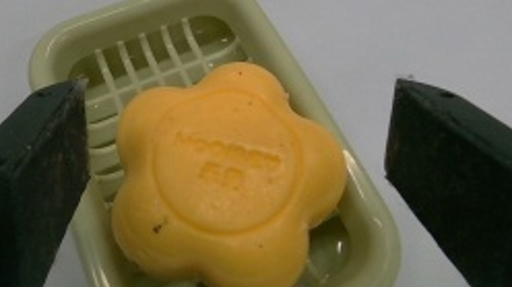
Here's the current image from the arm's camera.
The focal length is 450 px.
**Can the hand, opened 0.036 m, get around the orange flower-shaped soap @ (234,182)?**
nope

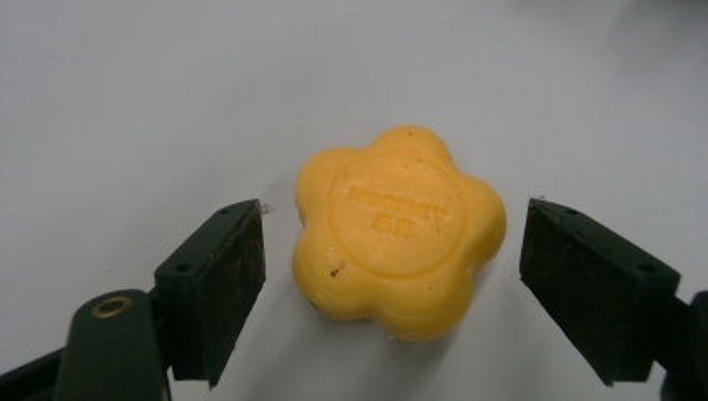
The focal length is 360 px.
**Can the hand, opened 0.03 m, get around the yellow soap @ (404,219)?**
nope

